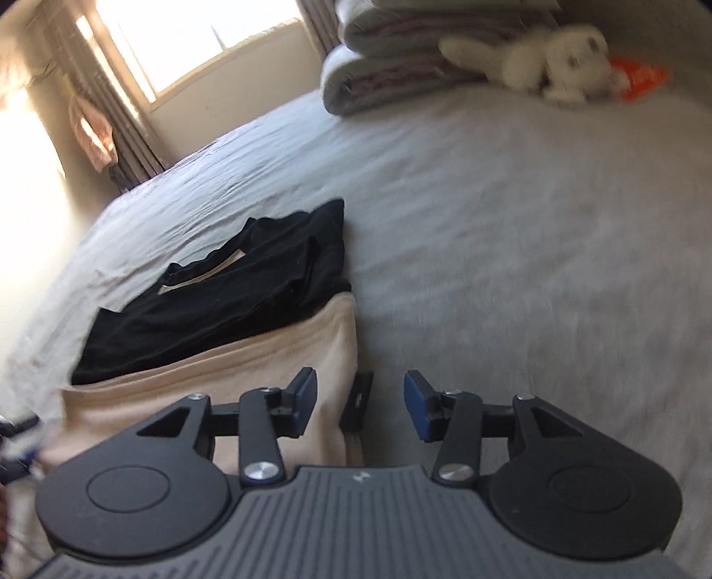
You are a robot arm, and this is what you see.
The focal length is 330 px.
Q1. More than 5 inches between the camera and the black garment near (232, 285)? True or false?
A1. true

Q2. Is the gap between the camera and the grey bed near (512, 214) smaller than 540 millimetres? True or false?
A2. true

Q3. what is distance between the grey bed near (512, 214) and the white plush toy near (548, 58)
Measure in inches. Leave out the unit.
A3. 14.9

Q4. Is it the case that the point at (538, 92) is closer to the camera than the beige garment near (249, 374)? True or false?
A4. false

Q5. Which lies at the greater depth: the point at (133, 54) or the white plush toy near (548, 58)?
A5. point at (133, 54)

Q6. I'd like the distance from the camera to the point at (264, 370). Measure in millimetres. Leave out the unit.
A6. 196

